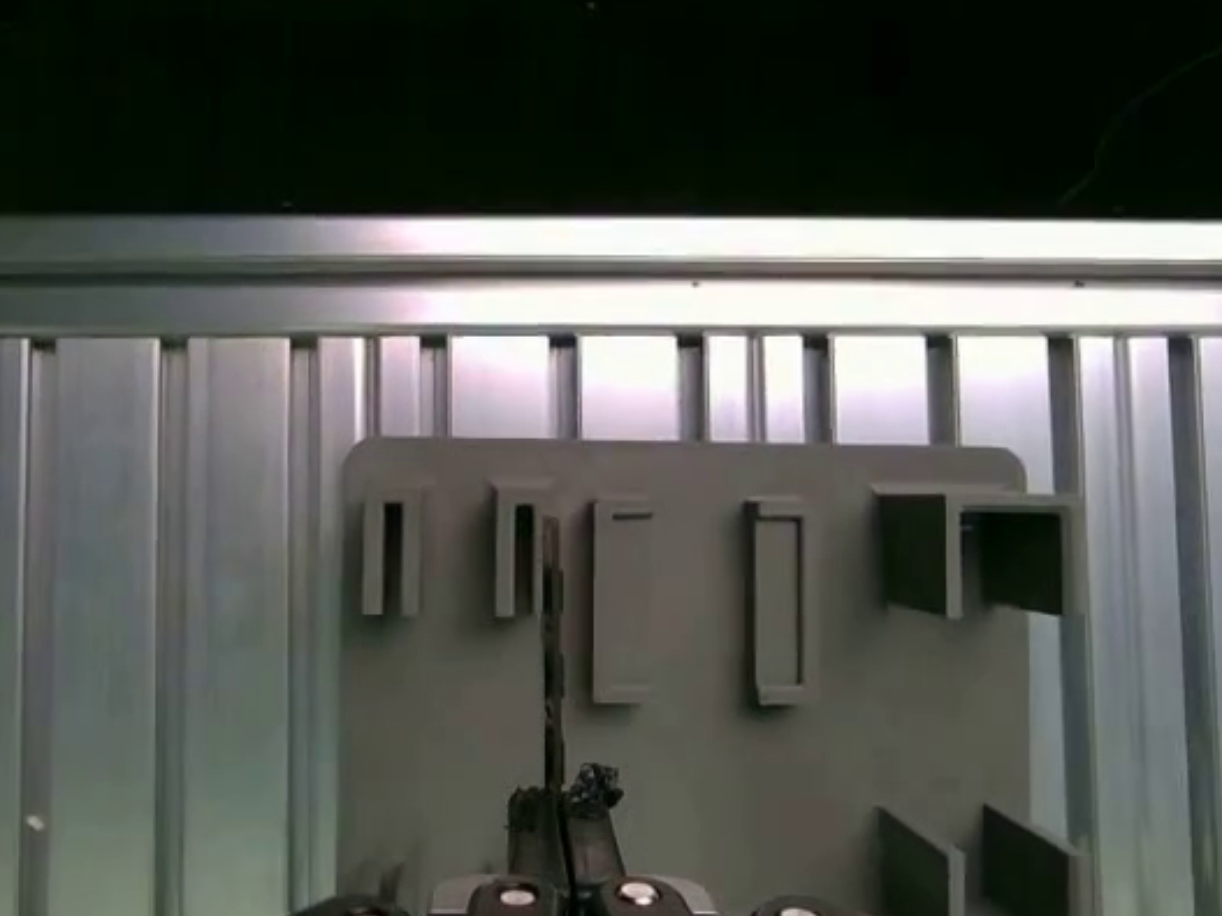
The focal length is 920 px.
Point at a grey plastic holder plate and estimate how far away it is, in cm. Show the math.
Pixel: (796, 648)
Opposite edges: (341, 703), (1024, 714)
Size in pixels = sqrt((1024 - 341)^2 + (714 - 703)^2) = 683 px
Physical size ≈ 20.6 cm
Depth = focal length * physical size / size in pixels = 920 * 20.6 / 683 = 27.7 cm
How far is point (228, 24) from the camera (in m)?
1.02
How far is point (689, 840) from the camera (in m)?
0.27
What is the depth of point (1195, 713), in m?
0.29
